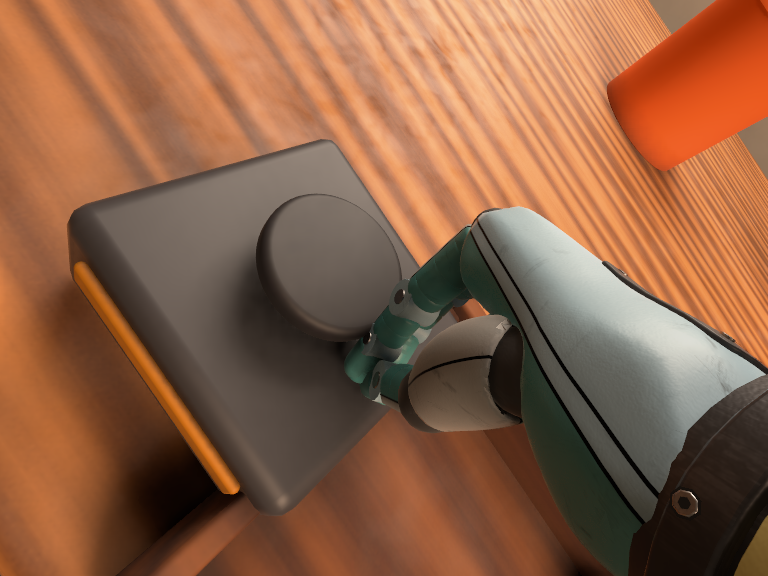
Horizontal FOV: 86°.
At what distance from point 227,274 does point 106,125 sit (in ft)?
0.47

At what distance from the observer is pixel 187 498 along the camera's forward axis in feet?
0.65

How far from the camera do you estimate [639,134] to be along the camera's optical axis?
765 mm

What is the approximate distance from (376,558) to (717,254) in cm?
92.3

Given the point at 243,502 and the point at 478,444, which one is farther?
the point at 478,444

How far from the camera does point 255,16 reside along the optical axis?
34.4 centimetres

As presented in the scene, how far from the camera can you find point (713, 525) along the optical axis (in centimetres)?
5.2

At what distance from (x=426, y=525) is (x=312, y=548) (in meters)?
0.08

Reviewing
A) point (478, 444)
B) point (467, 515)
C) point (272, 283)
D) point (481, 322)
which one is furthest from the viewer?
point (478, 444)

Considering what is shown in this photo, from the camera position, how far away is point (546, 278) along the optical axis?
98 millimetres

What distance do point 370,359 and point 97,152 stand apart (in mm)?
197

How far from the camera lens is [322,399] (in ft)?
0.60

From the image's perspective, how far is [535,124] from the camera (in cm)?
57.3

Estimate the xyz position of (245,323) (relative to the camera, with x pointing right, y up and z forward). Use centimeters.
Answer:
(-5.9, -1.5, 17.7)

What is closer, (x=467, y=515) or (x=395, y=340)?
(x=395, y=340)

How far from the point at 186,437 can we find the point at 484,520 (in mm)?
210

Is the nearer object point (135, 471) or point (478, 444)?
point (135, 471)

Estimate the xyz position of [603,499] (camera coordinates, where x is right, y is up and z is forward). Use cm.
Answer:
(3.6, -3.4, 6.7)

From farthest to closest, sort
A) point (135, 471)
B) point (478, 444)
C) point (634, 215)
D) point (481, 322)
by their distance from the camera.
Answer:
point (634, 215)
point (478, 444)
point (135, 471)
point (481, 322)

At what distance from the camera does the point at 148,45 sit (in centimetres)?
27.7

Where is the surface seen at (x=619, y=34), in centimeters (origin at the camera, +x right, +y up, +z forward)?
(60.0, 64.6, 105.4)

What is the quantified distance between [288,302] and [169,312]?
47 millimetres

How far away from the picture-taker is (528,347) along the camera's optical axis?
0.294 ft
